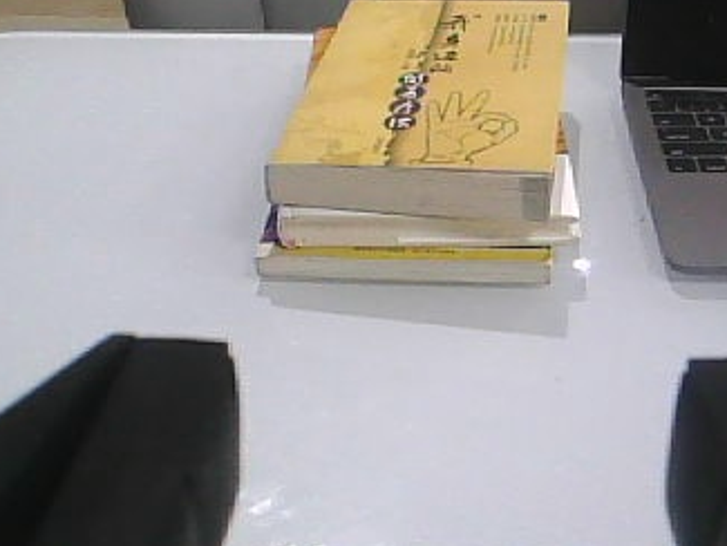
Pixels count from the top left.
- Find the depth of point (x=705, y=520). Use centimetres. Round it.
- 10 centimetres
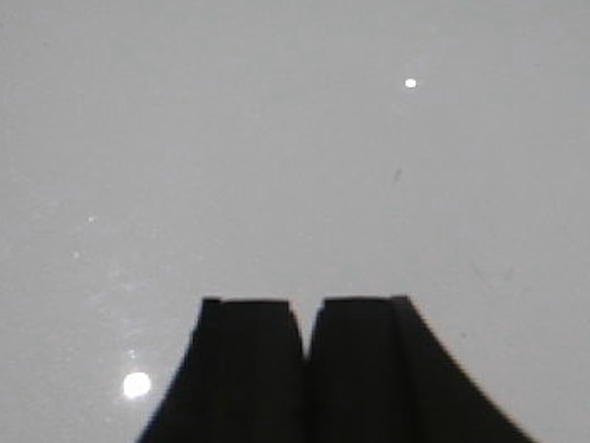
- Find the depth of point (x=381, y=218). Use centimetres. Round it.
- 32 centimetres
